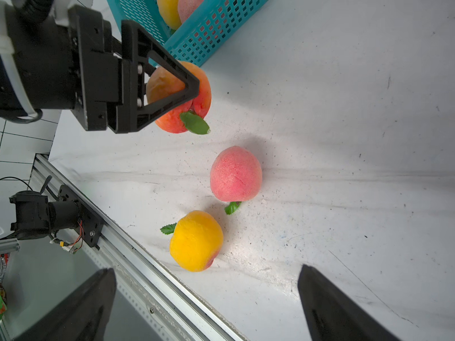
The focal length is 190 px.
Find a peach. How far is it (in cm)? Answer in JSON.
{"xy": [236, 171], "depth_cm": 23.6}
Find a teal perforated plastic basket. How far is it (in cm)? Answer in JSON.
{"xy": [219, 17], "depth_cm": 26.7}
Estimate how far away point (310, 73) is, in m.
0.265
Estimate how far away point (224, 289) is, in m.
0.297
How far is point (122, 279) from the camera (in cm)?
40.4
